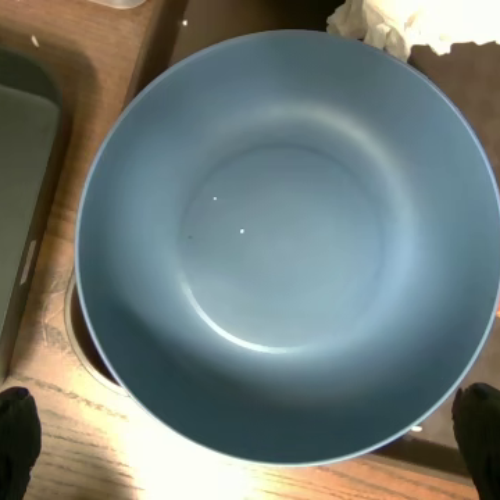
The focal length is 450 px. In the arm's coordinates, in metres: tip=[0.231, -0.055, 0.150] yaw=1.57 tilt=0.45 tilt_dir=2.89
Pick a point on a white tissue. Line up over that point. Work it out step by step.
White tissue: pixel (396, 25)
Spot straight below the gripper: (209, 305)
Error right in the picture ~ 0.096 m
Error up in the picture ~ 0.149 m
Picture right, in the arm's axes = (cos(yaw), sin(yaw)) = (cos(1.57), sin(1.57)) = (0.001, 1.000)
Picture up, in the arm's axes = (-sin(yaw), cos(yaw)) = (-1.000, 0.001)
Move = error right * picture right + error up * picture up = 0.096 * (0.001, 1.000) + 0.149 * (-1.000, 0.001) = (-0.149, 0.096) m
Goal = tip + move = (0.231, -0.055) + (-0.149, 0.096) = (0.082, 0.041) m
Distance to move = sqrt((-0.149)**2 + 0.096**2) = 0.177 m
Lined up before moving (within 0.02 m)? 0.177 >= 0.02, so no
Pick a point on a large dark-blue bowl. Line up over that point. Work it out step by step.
Large dark-blue bowl: pixel (290, 231)
Spot straight below the gripper: (209, 305)
Error right in the picture ~ 0.045 m
Error up in the picture ~ 0.042 m
Picture right, in the arm's axes = (cos(yaw), sin(yaw)) = (cos(1.57), sin(1.57)) = (0.001, 1.000)
Picture up, in the arm's axes = (-sin(yaw), cos(yaw)) = (-1.000, 0.001)
Move = error right * picture right + error up * picture up = 0.045 * (0.001, 1.000) + 0.042 * (-1.000, 0.001) = (-0.042, 0.045) m
Goal = tip + move = (0.231, -0.055) + (-0.042, 0.045) = (0.189, -0.010) m
Distance to move = sqrt((-0.042)**2 + 0.045**2) = 0.062 m
Lined up before moving (within 0.02 m)? 0.062 >= 0.02, so no
